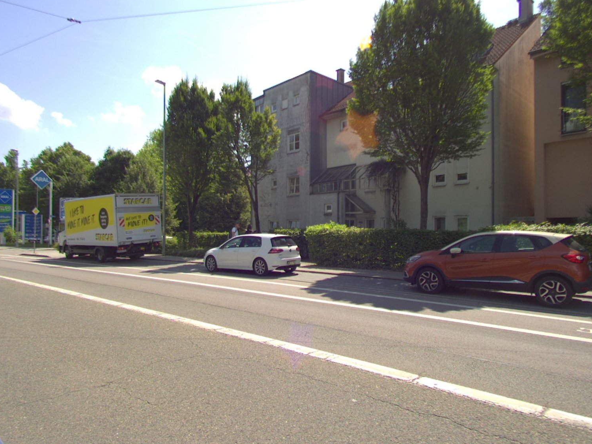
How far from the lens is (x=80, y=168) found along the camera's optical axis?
160 feet

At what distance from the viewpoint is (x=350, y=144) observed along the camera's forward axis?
79.3 feet

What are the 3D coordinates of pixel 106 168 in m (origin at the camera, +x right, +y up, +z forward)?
(-22.89, 6.28, 46.80)

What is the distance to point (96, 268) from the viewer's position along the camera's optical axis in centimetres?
1805

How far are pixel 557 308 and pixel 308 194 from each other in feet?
57.1

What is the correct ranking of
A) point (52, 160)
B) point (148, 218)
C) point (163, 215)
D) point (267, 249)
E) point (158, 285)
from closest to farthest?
point (158, 285)
point (267, 249)
point (148, 218)
point (163, 215)
point (52, 160)

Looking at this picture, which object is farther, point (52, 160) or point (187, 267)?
point (52, 160)

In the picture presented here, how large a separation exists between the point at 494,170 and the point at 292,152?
40.3 feet

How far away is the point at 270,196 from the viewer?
27270mm

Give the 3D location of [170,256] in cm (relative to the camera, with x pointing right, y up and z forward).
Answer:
(-756, -201, 2340)

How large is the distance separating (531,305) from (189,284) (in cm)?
877

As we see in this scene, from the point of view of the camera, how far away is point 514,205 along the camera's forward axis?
19.3 m

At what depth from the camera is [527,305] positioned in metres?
8.58

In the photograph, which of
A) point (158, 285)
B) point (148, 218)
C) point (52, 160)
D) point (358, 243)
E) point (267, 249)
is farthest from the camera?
point (52, 160)

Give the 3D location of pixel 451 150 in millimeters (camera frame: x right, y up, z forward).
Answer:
(6279, 2828, 16171)

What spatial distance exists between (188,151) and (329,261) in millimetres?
11191

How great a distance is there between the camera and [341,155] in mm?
24695

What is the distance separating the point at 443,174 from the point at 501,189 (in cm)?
286

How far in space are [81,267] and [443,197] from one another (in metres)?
18.2

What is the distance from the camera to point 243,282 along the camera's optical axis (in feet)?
39.9

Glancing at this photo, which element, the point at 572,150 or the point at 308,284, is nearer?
the point at 308,284

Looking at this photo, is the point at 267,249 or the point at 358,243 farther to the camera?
the point at 358,243

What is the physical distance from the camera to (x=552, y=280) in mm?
8372
